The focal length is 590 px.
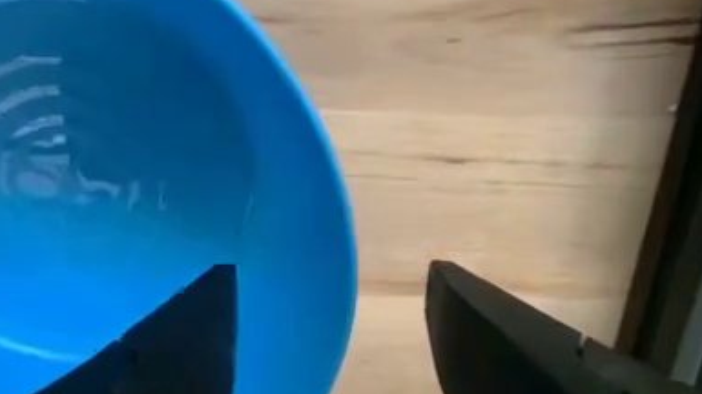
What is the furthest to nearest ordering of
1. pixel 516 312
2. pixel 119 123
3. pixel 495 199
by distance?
pixel 495 199
pixel 119 123
pixel 516 312

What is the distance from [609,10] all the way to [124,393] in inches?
4.86

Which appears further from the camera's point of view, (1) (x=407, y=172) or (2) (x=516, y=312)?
(1) (x=407, y=172)

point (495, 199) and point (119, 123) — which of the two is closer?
point (119, 123)

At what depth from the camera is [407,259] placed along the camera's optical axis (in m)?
0.15

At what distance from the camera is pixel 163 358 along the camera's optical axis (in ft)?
0.22

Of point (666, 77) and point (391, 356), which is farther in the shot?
point (391, 356)

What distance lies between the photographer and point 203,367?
7.4 centimetres

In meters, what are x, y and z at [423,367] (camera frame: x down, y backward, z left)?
(0.046, -0.163, -0.019)

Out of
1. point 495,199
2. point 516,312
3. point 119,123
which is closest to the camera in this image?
point 516,312

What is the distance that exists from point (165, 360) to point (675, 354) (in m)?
0.12

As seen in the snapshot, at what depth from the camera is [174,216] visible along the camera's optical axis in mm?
132

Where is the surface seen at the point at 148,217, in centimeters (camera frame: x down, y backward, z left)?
(0.5, -13.1, 4.6)

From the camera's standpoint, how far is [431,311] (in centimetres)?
10.3

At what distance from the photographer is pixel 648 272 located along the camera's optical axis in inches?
5.91

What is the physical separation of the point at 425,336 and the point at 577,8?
0.285ft

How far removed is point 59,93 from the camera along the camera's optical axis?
118 millimetres

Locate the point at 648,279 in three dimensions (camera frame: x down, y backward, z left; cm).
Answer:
(2.0, -15.0, -7.0)

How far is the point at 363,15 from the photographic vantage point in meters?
0.13

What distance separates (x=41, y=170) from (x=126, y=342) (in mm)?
72

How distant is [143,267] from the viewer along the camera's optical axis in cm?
13.5

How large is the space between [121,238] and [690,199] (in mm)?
126
